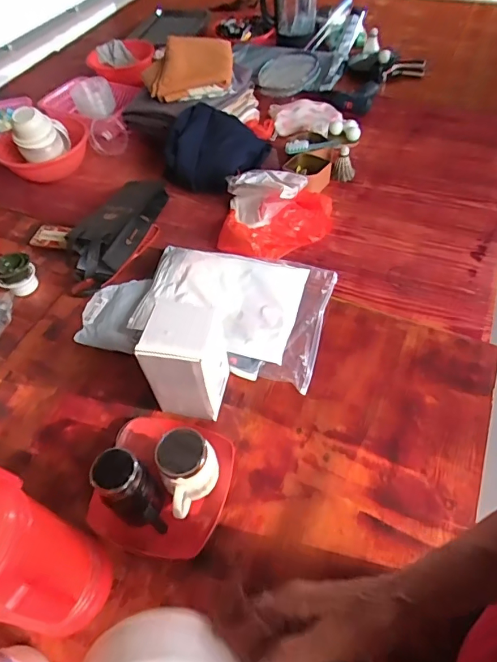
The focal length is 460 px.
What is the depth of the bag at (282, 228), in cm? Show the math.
Edge pixels: (216, 243), (332, 215)
Real span ≈ 27.6 cm
Apparent span = √((332 − 216)² + (243 − 215)²) = 119 px
Depth = focal length × real span ÷ apparent span = 460 × 27.6 ÷ 119 = 106.7 cm
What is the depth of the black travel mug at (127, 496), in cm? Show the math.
Edge pixels: (104, 450), (162, 534)
Real span ≈ 14.8 cm
Apparent span = √((162 − 104)² + (534 − 450)²) = 102 px
Depth = focal length × real span ÷ apparent span = 460 × 14.8 ÷ 102 = 66.7 cm
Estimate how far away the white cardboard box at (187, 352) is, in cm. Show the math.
Edge pixels: (181, 302), (181, 415)
Real span ≈ 19.3 cm
Apparent span = 415 − 302 = 113 px
Depth = focal length × real span ÷ apparent span = 460 × 19.3 ÷ 113 = 78.6 cm
